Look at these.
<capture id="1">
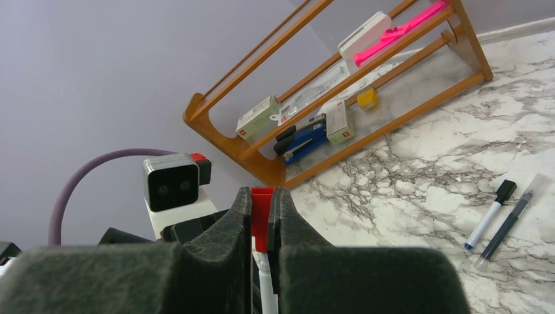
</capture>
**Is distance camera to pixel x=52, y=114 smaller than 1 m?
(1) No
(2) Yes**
2

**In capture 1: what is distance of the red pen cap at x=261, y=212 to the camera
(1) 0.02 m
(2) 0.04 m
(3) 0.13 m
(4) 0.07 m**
3

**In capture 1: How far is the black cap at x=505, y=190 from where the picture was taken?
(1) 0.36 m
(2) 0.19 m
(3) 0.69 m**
1

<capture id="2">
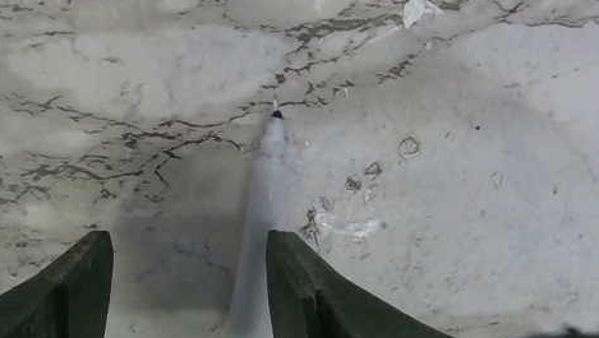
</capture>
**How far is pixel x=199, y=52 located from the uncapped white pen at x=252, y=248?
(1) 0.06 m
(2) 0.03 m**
1

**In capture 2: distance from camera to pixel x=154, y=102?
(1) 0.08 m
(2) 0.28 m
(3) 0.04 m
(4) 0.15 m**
4

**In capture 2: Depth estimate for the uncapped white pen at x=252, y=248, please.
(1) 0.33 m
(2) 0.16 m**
2

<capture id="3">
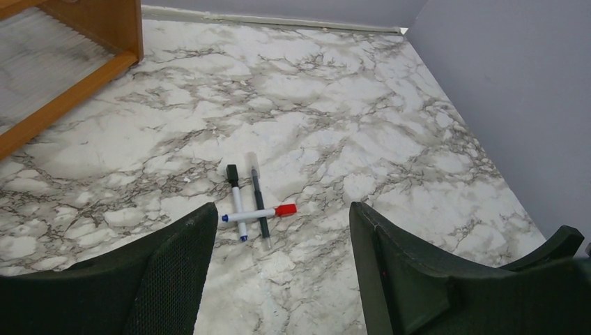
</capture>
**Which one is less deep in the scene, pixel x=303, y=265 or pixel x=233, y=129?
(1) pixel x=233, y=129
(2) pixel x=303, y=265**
2

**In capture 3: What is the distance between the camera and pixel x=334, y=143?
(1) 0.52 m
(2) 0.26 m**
1

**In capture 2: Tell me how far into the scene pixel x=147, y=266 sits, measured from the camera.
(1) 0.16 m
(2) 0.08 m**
1

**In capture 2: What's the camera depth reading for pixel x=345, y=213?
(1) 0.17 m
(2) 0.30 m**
1

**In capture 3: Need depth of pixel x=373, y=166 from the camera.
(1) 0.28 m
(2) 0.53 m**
2

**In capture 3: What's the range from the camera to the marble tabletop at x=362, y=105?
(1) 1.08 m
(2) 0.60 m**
2

